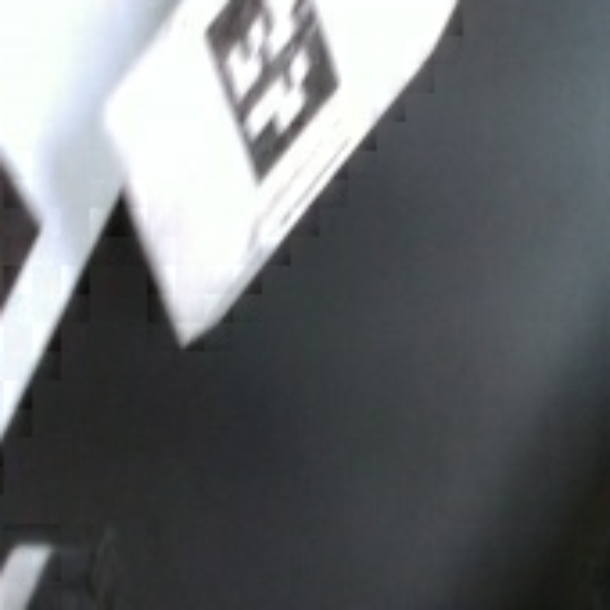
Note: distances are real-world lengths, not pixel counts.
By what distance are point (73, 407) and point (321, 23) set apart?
3.37 inches

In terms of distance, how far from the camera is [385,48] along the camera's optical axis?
0.344 ft

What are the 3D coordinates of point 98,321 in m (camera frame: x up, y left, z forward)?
(-0.002, 0.052, 0.145)

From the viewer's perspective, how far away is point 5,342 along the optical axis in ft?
0.479

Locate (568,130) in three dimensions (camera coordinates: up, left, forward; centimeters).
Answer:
(2.4, -6.3, 13.4)

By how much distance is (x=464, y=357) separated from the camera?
0.138 m

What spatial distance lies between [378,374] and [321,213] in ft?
0.088

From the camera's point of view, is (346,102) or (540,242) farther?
(540,242)

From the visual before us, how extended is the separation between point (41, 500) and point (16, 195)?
44 millimetres

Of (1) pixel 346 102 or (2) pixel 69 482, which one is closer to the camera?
(1) pixel 346 102

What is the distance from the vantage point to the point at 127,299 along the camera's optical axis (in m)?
0.144

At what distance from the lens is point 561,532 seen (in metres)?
0.138

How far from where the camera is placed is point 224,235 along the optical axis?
109 mm

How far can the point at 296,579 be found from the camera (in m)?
0.144

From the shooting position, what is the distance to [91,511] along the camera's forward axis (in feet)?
0.483

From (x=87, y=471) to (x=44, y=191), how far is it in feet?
0.134

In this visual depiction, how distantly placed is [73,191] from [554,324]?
0.392ft

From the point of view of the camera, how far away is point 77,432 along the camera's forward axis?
146 mm

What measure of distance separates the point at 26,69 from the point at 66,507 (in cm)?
6.2

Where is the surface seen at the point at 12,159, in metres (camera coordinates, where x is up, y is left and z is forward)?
(0.020, 0.072, 0.143)
